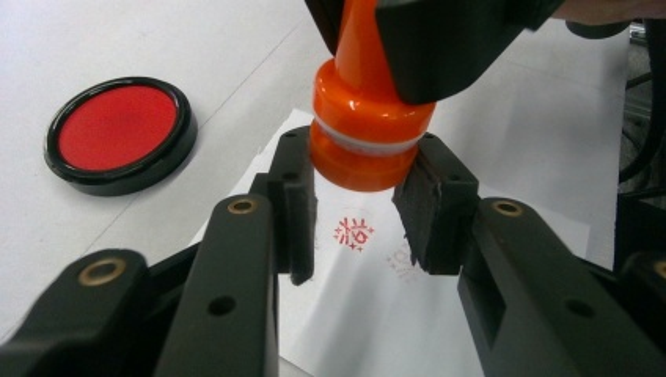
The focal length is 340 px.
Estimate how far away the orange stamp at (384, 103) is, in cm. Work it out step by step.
True size ≈ 2.6 cm
Edge pixels: (316, 77), (429, 121)
Size in pixels = √((429 - 316)² + (121 - 77)²) = 121 px
Distance = focal length × true size / size in pixels = 340 × 2.6 / 121 = 7.3 cm
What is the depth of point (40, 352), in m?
0.037
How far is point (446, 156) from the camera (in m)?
0.080
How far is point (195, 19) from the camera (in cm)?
23.4
